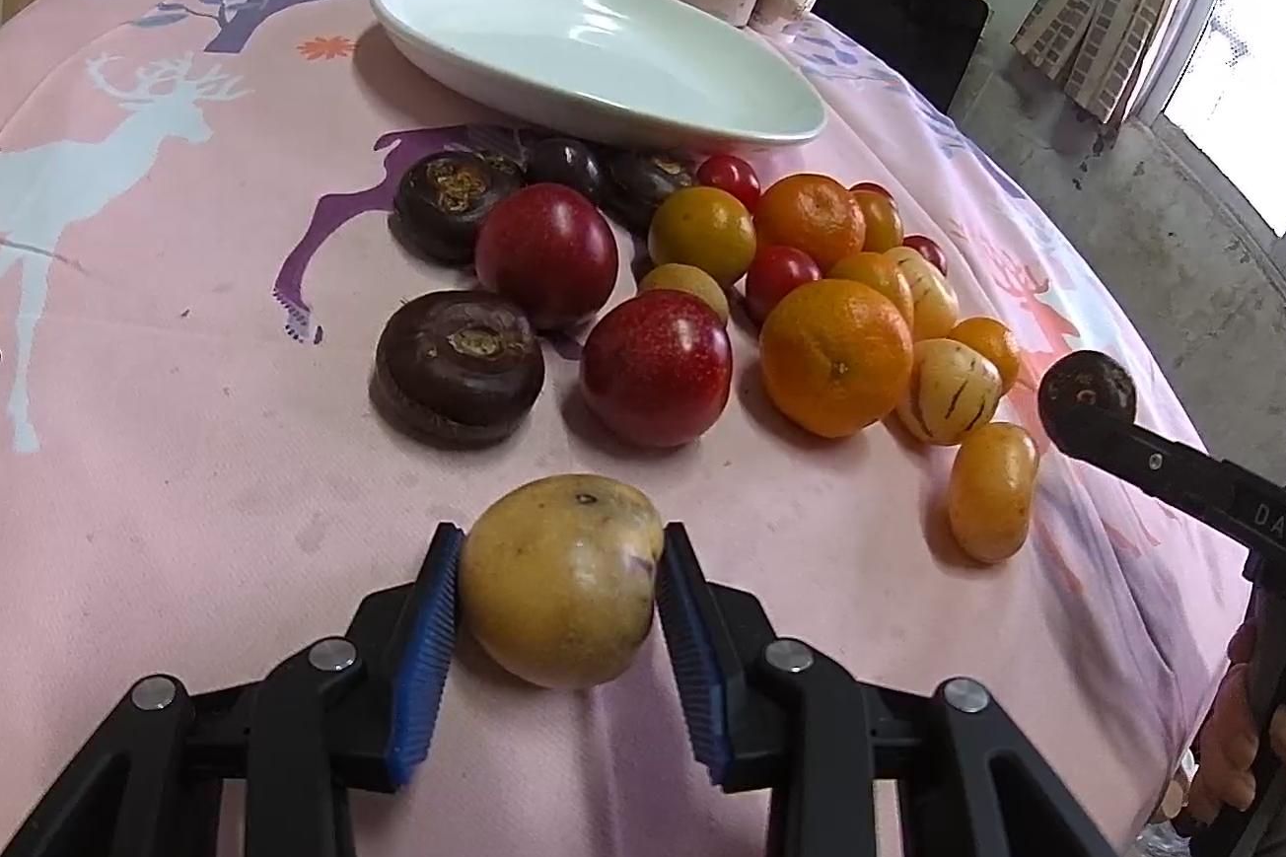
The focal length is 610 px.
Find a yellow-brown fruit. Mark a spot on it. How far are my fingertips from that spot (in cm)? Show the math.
Where the fingertips would meet: pixel (556, 550), depth ≈ 13.1 cm
Yellow-brown fruit: pixel (563, 582), depth ≈ 9.4 cm
Ahead = object depth - fingertip depth = 9.4 - 13.1 = -3.7 cm
Right of the fingertips ≈ 0.1 cm
Down from the fingertips ≈ -0.5 cm
Total distance = √(ahead² + right² + down²) = √((-3.7)² + 0.1² + (-0.5)²) = 3.7 cm
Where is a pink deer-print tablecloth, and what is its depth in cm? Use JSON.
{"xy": [105, 533], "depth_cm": 10.5}
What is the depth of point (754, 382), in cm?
18.6
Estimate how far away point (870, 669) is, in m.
0.13
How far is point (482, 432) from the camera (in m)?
0.14
